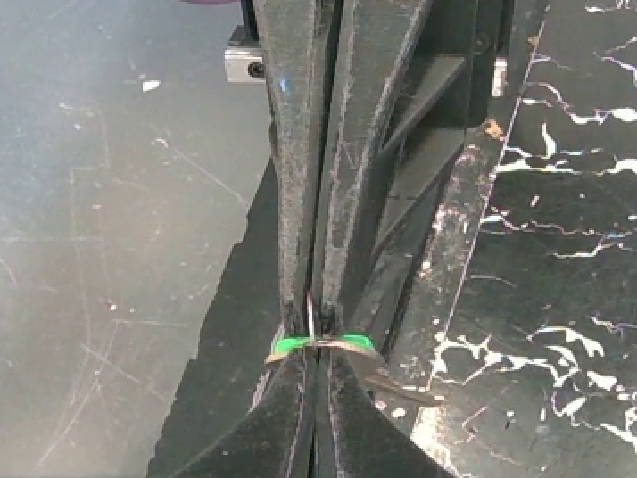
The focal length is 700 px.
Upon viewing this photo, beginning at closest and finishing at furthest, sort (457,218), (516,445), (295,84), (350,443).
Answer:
(350,443) < (295,84) < (516,445) < (457,218)

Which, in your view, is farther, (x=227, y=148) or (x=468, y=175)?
(x=227, y=148)

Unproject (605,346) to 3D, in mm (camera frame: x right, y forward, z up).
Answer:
(154, 369, -58)

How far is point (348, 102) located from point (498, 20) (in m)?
0.056

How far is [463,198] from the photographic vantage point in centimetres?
42.9

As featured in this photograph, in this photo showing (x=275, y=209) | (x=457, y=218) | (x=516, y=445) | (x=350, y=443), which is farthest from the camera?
(x=275, y=209)

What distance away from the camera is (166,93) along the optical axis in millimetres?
534

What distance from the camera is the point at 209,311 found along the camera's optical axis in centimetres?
45.5

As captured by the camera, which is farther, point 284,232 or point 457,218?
point 457,218

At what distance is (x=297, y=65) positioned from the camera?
0.142 metres

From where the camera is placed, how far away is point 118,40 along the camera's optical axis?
572 mm

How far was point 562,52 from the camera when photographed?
1.440 feet

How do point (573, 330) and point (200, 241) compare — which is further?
point (200, 241)

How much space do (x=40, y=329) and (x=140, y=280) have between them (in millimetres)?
84

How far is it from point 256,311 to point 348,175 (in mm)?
313

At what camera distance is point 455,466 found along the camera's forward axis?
373mm

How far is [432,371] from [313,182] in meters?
0.276

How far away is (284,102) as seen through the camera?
14.3cm

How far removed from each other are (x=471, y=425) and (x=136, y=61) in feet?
1.234

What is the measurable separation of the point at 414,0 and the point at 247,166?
355 millimetres

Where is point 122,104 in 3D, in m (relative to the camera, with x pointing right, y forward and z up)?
(-0.151, 0.545, 0.104)

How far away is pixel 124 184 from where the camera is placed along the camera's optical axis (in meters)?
0.517

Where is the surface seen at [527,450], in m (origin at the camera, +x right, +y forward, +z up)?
(0.111, 0.364, -0.112)
